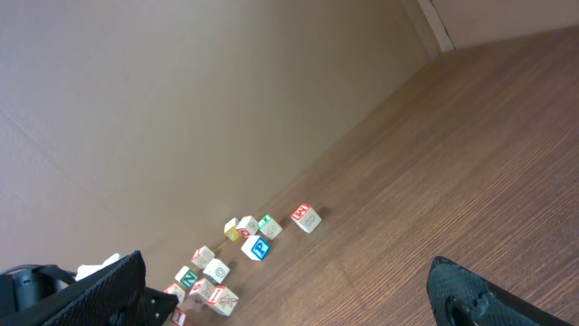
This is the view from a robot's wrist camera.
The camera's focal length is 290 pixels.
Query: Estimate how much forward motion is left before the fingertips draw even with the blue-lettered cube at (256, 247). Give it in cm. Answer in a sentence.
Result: To be level with the blue-lettered cube at (256, 247), the gripper must still advance 31.4 cm.
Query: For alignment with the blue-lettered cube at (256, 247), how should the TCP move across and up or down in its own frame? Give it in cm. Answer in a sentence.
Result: The alignment correction needed for the blue-lettered cube at (256, 247) in the gripper's own frame is 5.2 cm left and 26.1 cm down.
